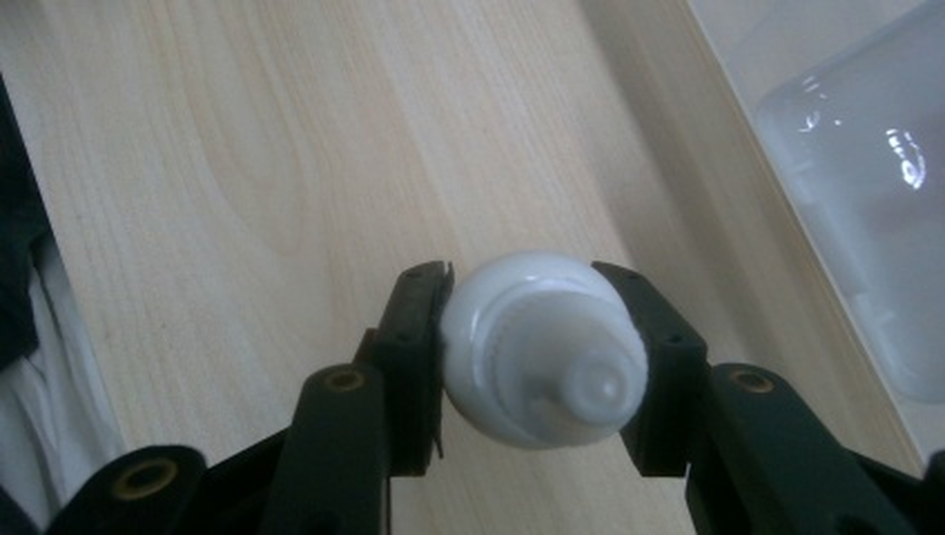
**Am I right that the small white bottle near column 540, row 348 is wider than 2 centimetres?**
Yes

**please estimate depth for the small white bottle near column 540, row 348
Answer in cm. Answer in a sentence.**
The small white bottle near column 540, row 348 is at a depth of 6.9 centimetres.

